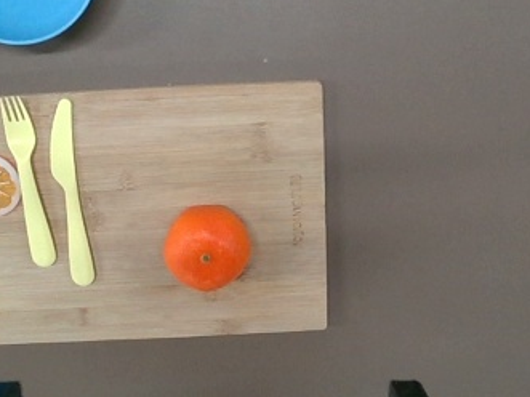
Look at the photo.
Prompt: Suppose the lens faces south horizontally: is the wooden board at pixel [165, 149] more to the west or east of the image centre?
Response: east

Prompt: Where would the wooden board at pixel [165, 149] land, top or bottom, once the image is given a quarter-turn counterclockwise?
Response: bottom

